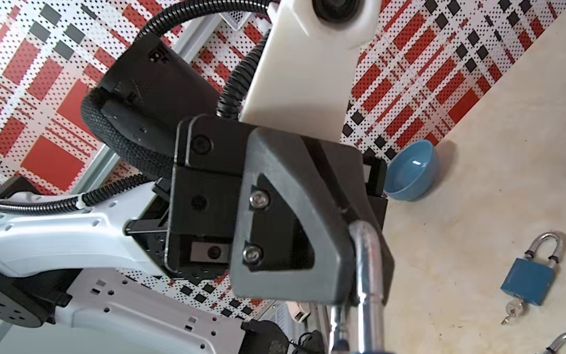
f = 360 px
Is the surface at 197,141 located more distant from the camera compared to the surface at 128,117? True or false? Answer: false
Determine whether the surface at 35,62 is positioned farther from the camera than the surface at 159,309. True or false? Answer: true
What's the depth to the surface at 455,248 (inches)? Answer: 17.7
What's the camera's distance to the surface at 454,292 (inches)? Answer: 16.0
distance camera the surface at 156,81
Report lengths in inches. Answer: 8.7
